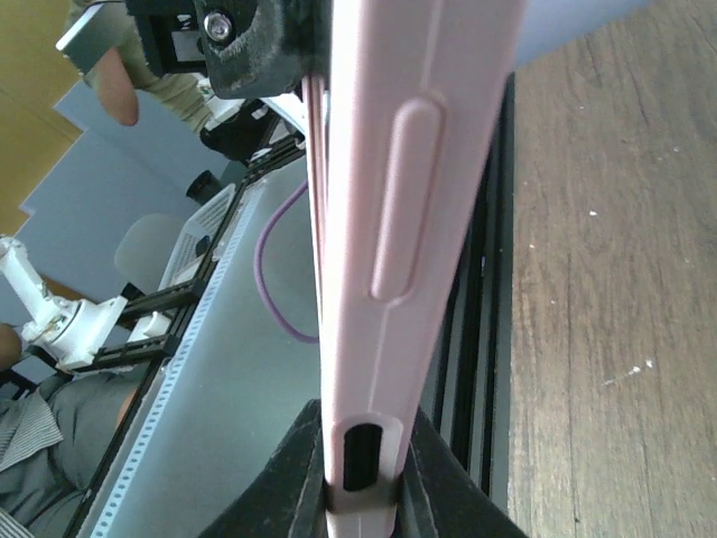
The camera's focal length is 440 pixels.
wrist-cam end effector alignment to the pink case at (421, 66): right: 4 mm, up: 71 mm
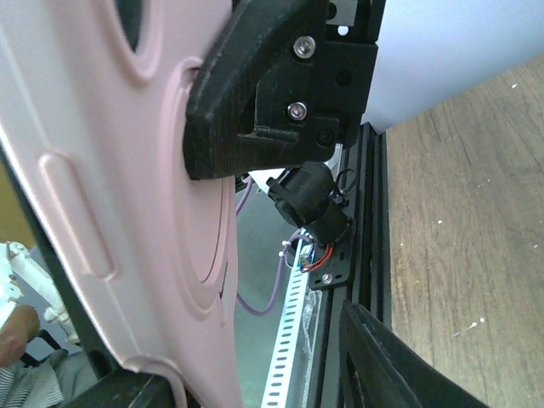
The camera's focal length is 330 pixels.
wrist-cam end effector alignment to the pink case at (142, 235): left: 19 mm, up: 47 mm
